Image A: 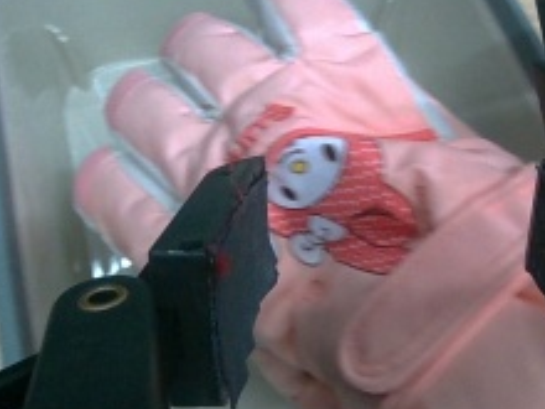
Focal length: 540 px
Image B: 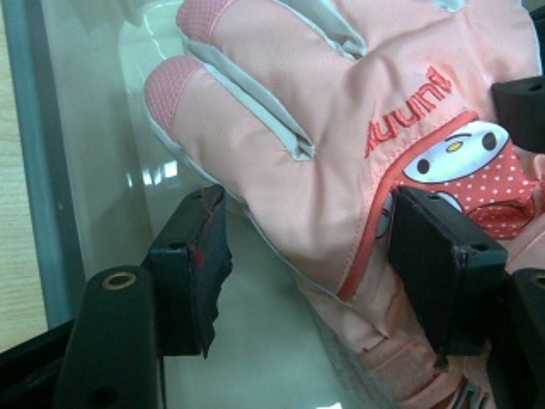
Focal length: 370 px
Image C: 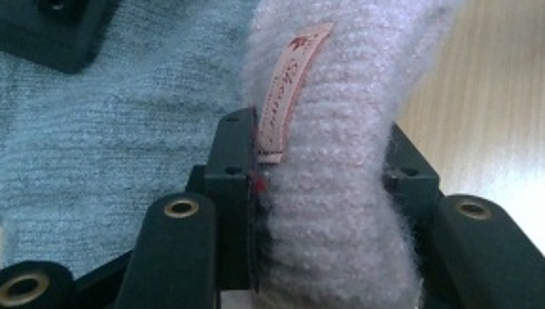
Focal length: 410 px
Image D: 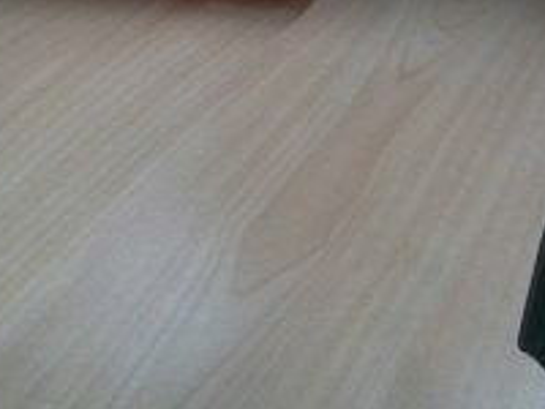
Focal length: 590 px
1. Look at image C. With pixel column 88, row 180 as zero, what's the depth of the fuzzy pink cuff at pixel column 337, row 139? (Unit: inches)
-1.0 in
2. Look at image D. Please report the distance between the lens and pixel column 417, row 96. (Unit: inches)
9.6 in
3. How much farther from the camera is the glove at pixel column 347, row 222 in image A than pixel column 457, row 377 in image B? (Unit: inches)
1.6 in
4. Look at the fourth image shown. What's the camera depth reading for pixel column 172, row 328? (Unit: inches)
6.3 in
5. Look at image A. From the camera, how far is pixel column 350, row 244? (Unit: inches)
4.9 in
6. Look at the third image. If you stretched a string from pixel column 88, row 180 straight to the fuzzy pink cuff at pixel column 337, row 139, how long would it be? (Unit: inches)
2.6 in
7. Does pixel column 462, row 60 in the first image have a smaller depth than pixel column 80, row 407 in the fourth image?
No
